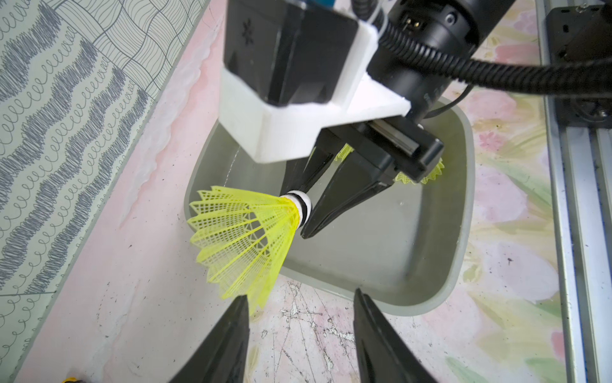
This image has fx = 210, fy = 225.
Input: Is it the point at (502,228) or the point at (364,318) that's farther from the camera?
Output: the point at (502,228)
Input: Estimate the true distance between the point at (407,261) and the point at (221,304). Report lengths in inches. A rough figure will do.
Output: 10 inches
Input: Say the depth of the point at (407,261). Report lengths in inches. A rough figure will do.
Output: 11 inches
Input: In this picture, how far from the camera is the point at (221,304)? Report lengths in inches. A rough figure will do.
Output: 12 inches
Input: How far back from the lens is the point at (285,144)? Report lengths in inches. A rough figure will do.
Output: 3 inches
